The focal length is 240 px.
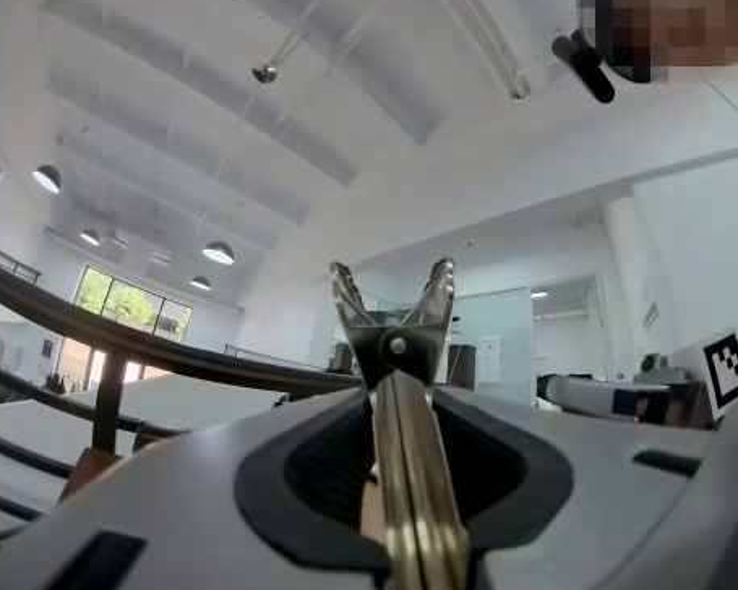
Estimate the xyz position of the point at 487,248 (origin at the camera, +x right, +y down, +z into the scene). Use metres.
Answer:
(2.059, -0.794, 3.895)

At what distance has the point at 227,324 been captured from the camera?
7.373 metres

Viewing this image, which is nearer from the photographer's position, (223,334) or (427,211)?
(427,211)

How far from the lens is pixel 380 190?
304.6 cm

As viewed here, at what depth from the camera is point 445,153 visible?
2277 millimetres

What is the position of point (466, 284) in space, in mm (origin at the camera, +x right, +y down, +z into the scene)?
(1687, -169, 4028)

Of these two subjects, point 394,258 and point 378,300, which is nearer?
point 394,258

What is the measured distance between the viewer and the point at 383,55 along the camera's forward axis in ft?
5.971

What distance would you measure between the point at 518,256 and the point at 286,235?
4.841 m

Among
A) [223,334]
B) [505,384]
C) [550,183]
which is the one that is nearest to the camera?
[550,183]

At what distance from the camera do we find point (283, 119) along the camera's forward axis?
284.4 centimetres

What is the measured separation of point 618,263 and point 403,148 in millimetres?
3295

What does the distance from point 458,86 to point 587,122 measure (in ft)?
4.734

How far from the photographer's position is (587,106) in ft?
3.748

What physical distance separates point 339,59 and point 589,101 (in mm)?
2271

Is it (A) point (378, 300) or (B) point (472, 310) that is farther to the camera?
(A) point (378, 300)

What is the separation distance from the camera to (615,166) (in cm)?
96.2

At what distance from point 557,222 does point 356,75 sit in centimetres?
341.9

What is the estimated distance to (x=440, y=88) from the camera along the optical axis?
2.041 meters

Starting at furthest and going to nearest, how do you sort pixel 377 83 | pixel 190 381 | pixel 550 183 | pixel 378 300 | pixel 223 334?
1. pixel 223 334
2. pixel 378 300
3. pixel 377 83
4. pixel 190 381
5. pixel 550 183

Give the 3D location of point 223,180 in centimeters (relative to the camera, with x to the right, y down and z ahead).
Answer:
(-274.6, -203.8, 395.6)

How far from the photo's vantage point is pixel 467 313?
12.682 ft

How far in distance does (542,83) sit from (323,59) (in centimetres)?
214.4
